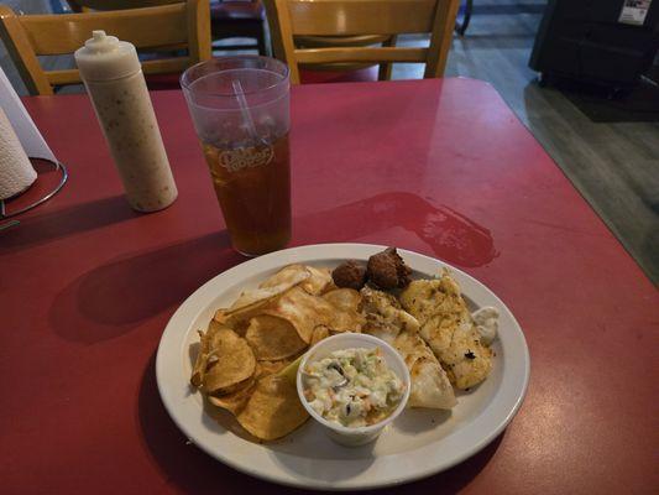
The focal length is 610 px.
Which is nearest the camera out of the grilled cod fillet located at (408, 348) and the condiment bottle?
Answer:
the grilled cod fillet
What's farther from the viewpoint: the small white bowl of coleslaw or point (416, 267)?
Answer:
point (416, 267)
The white plate is how far from the camera?
Answer:
44.1 cm
Let me know whether the plastic cup is farther from the camera than 100 cm. Reply YES or NO.
Answer:
NO
Depth check: is point (352, 423) in front of point (333, 281) from the camera's point of view? Reply YES or NO.
Answer:
YES
Depth to point (102, 73), please.
Answer:
53.7 cm
